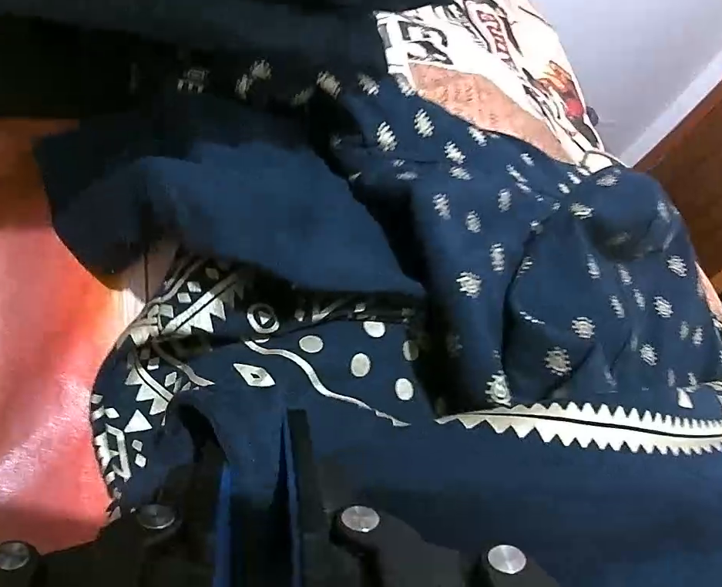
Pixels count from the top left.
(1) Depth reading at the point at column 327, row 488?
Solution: 3.4 inches
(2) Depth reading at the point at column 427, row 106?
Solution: 8.5 inches
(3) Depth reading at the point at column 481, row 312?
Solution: 6.8 inches
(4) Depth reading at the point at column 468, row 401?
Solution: 6.5 inches
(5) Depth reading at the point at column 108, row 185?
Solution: 5.9 inches
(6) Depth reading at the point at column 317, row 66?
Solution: 7.3 inches
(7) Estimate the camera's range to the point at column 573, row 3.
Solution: 52.1 inches
